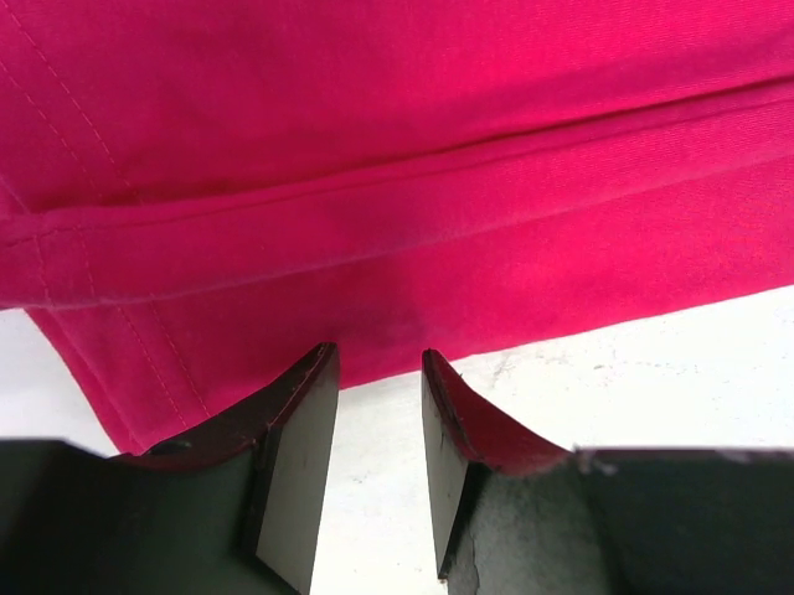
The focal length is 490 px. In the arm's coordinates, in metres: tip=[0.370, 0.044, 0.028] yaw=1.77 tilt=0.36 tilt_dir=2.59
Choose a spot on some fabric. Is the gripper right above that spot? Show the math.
Fabric: pixel (246, 182)
Spot straight below the gripper: (372, 342)
Error right in the picture ≈ -0.030 m
Error up in the picture ≈ 0.055 m
Picture right, in the arm's axes = (cos(yaw), sin(yaw)) = (cos(1.77), sin(1.77)) = (-0.198, 0.980)
Picture up, in the arm's axes = (-sin(yaw), cos(yaw)) = (-0.980, -0.198)
Move = error right · picture right + error up · picture up = -0.030 · (-0.198, 0.980) + 0.055 · (-0.980, -0.198) = (-0.048, -0.040) m
Target = tip + move = (0.370, 0.044) + (-0.048, -0.040) = (0.322, 0.004) m
Distance to move = √((-0.048)² + (-0.040)²) = 0.062 m
Lined up (within 0.02 m)? 0.062 ≥ 0.02, so no
